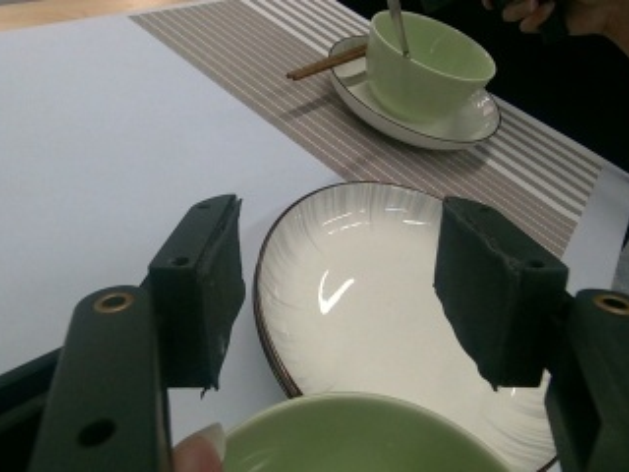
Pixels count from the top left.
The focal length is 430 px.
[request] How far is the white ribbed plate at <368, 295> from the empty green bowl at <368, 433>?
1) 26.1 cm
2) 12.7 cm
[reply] 2
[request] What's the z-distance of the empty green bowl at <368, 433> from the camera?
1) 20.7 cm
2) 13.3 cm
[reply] 2
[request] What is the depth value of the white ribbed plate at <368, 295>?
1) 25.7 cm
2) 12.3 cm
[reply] 1
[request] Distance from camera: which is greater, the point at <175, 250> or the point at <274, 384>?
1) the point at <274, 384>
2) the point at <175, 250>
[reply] 1
